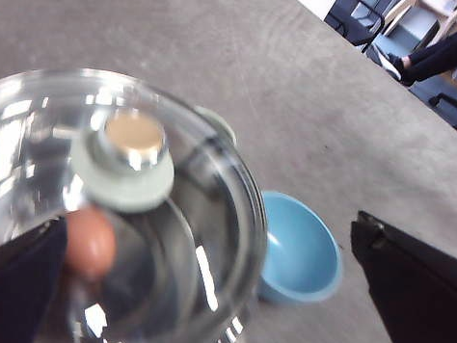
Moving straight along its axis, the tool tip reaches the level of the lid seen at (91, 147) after 6.0in.
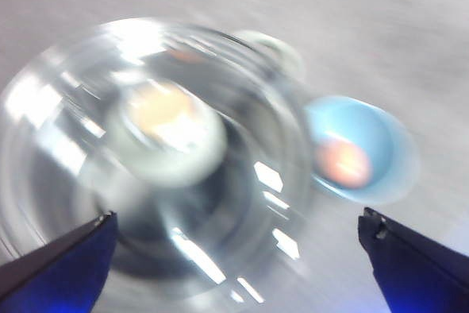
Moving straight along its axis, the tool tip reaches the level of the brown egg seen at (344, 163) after 10.2in.
